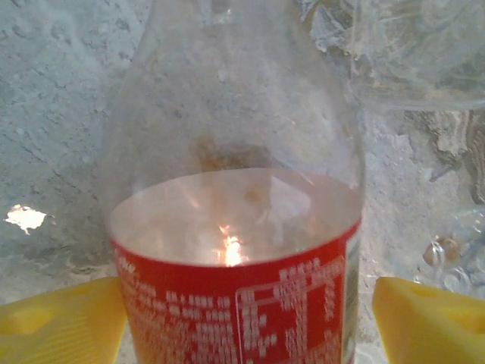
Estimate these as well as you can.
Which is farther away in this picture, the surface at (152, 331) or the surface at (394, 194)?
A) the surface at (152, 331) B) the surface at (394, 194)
B

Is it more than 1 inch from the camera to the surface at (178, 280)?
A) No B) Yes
B

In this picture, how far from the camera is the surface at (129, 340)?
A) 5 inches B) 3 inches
A

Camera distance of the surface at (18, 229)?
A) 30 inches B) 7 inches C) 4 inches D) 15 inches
C

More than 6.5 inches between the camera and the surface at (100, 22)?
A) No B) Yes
A

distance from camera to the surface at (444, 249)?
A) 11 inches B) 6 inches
B

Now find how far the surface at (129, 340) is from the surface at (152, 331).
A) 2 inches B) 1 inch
A

